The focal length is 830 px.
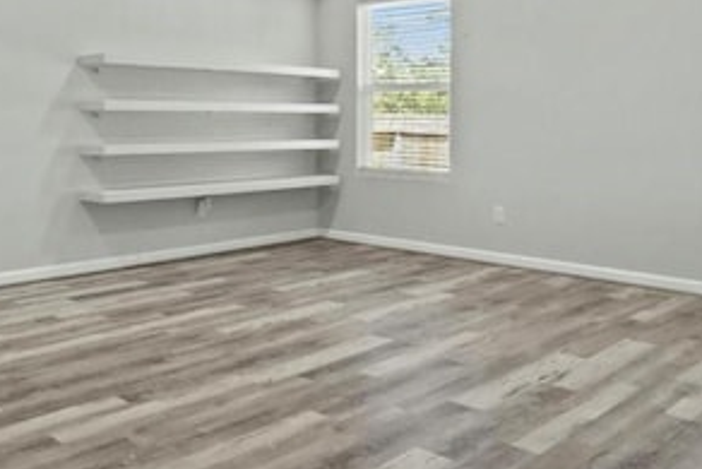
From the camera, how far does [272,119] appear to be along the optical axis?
6596 mm

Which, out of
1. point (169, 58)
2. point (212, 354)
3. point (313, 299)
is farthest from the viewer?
point (169, 58)

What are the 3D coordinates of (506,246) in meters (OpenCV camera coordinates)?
(1.03, 0.06, 6.01)

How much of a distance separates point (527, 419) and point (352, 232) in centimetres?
399

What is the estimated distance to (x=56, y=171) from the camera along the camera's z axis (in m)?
5.02

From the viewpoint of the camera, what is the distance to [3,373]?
320cm

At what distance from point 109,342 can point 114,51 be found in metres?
2.37

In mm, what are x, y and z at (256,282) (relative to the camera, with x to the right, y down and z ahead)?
(-601, 293, 5176)

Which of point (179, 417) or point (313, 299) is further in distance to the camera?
point (313, 299)

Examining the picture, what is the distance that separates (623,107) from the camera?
539cm

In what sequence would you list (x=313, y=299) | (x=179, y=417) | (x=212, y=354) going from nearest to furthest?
(x=179, y=417) → (x=212, y=354) → (x=313, y=299)

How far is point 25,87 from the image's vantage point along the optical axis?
478 cm

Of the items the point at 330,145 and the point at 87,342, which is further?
the point at 330,145

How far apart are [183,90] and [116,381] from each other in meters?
3.11

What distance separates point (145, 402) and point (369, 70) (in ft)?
14.2

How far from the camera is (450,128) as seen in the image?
6.22 metres

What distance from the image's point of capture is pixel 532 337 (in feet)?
13.5

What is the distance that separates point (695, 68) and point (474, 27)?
1.49 m

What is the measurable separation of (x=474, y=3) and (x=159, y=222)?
272cm

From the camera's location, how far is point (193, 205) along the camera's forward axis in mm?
6017

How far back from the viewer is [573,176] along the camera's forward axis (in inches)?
222

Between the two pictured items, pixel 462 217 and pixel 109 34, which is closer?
pixel 109 34

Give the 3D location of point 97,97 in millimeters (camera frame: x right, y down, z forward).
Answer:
(-1656, -889, 5189)
